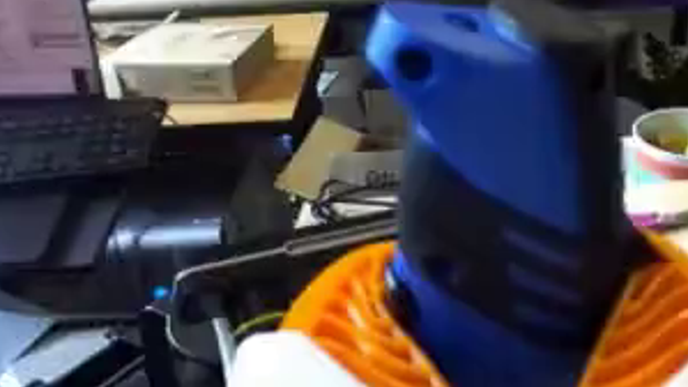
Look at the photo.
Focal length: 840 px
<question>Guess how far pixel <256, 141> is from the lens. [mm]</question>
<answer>about 1067 millimeters</answer>
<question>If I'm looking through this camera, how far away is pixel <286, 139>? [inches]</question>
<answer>about 42.5 inches</answer>
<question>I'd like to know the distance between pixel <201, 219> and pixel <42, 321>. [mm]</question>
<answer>about 515 millimeters</answer>
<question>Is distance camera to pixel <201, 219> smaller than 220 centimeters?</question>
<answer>yes</answer>
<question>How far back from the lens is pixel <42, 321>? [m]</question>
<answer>about 0.442 meters</answer>
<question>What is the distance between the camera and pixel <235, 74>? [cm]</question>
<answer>about 116.6 centimeters</answer>
